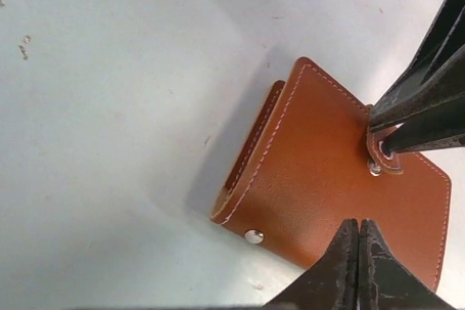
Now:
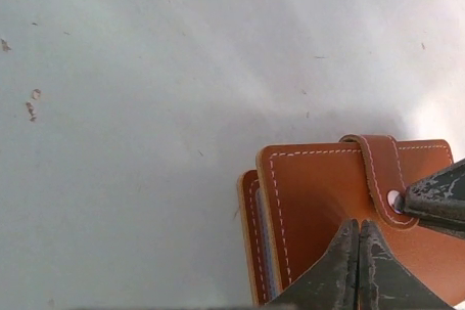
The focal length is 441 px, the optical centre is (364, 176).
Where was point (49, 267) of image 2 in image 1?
[45, 172]
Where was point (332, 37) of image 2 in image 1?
[288, 1]
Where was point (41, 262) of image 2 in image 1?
[38, 167]
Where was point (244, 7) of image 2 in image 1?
out of view
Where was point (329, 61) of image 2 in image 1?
[286, 21]
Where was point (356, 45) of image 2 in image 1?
[312, 8]
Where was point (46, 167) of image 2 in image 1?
[38, 95]
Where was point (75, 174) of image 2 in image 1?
[62, 101]
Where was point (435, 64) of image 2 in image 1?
[395, 27]
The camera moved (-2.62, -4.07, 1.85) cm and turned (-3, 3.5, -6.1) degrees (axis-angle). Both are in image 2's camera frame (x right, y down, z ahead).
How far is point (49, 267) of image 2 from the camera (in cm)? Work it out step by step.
Same point in image 1: (45, 172)
Lens distortion: small
Corrected for the turn = (45, 172) rotated by (3, -3.5, 6.1) degrees = (4, 111)
Parallax in y = 111 - 267 = -156 px
Pixels from centre = 111 - 176 = -65 px
Depth = (focal length · move down - pixels from centre · move ahead) / parallax = (441 · (-4.07) - (-65) · 1.85) / (-156) = (-1794.87 - (-120.25)) / (-156) = -1674.62 / (-156) = 10.7 cm
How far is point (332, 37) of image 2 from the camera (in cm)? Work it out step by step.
Same point in image 1: (288, 1)
Lens distortion: small
Corrected for the turn = (288, 1) rotated by (3, -3.5, 6.1) degrees = (279, -37)
Parallax in y = -37 - 37 = -74 px
Pixels from centre = -37 - 176 = -213 px
Depth = (focal length · move down - pixels from centre · move ahead) / parallax = (441 · (-4.07) - (-213) · 1.85) / (-74) = (-1794.87 - (-394.05)) / (-74) = -1400.82 / (-74) = 18.9 cm
